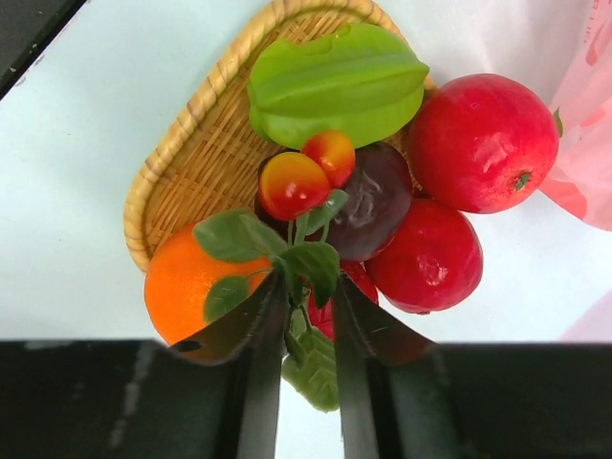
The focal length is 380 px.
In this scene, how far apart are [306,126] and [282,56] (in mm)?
31

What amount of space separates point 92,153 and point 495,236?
0.349m

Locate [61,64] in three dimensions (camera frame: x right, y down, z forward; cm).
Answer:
(-10.8, -7.4, 16.7)

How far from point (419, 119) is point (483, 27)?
0.307ft

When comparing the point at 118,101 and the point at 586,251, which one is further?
the point at 586,251

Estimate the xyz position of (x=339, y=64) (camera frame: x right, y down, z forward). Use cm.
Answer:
(1.6, -7.0, 15.9)

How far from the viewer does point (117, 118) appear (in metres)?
0.186

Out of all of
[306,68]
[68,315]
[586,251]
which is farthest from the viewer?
[586,251]

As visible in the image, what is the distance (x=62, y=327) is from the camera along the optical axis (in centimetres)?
22.7

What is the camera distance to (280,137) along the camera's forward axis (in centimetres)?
16.7

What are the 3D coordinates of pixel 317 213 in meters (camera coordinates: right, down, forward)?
(0.006, -0.006, 0.156)

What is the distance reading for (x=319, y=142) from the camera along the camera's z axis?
16.0 centimetres

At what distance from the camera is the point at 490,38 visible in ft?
0.815

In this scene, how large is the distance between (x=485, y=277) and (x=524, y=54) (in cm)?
22.2

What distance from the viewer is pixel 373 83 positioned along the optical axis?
16.2 centimetres

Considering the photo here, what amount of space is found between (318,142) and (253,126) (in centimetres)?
3.6

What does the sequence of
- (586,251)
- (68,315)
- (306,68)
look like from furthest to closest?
(586,251) → (68,315) → (306,68)

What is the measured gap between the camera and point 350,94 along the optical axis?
0.160m

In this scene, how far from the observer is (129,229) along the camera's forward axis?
0.194m

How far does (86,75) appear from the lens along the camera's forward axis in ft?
0.567

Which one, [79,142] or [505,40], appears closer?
[79,142]

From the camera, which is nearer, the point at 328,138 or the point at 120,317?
the point at 328,138

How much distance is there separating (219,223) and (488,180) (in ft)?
0.459
